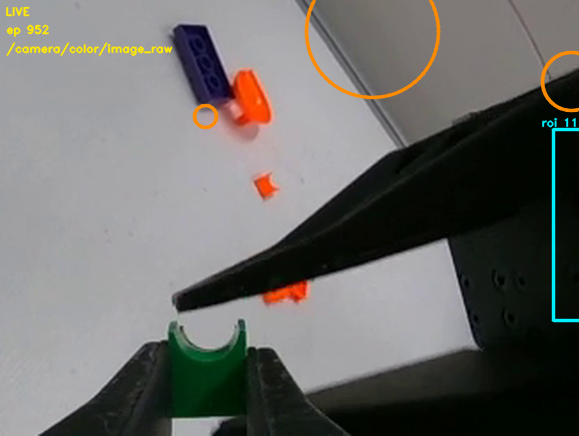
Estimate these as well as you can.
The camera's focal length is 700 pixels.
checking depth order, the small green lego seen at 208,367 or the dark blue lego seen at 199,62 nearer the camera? The small green lego.
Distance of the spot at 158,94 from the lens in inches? 20.2 in.
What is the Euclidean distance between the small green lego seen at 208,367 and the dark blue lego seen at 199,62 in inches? 17.2 in.
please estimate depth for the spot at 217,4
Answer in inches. 24.0 in.
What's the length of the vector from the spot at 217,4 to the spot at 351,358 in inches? 12.7 in.
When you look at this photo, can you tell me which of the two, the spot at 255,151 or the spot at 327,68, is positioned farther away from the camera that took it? The spot at 327,68.
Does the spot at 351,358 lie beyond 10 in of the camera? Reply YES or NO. YES.
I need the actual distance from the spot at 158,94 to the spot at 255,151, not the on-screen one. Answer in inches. 3.9 in.
